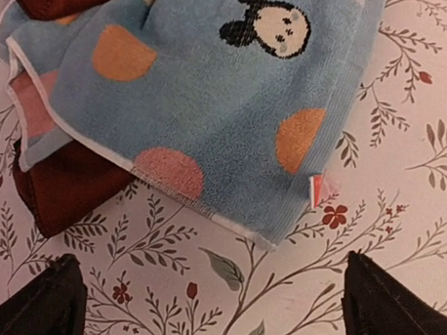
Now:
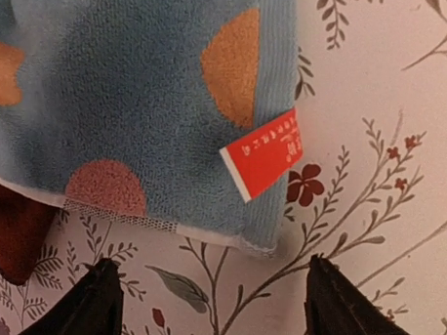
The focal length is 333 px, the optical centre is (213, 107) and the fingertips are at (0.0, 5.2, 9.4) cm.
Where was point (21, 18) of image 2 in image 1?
[165, 30]
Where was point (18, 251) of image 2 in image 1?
[68, 208]
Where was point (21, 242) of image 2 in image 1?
[77, 202]
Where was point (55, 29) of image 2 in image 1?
[198, 55]
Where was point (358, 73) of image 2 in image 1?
[382, 163]
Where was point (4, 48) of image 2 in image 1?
[137, 42]
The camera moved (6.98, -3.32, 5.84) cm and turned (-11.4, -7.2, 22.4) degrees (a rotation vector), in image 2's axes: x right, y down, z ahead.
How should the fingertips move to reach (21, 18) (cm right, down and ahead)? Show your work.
Match in image 1: (165, 30)
Lens distortion: too large to triangulate
Depth by eye ≈ 14.1 cm
Right of the camera ≈ -9.4 cm
Down from the camera ≈ -4.4 cm
From the fingertips = (right, down, depth) - fingertips = (-9.4, -4.4, 14.1) - (0.0, 5.2, 9.4) = (-9.4, -9.6, 4.7) cm
Between the fingers? no
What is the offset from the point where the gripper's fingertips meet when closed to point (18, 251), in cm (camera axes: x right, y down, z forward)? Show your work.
Match in image 1: (68, 208)
Lens distortion: too large to triangulate
Depth by eye ≈ 16.0 cm
Right of the camera ≈ -11.4 cm
Down from the camera ≈ 8.4 cm
From the fingertips = (right, down, depth) - fingertips = (-11.4, 8.4, 16.0) - (0.0, 5.2, 9.4) = (-11.4, 3.2, 6.6) cm
Between the fingers? no
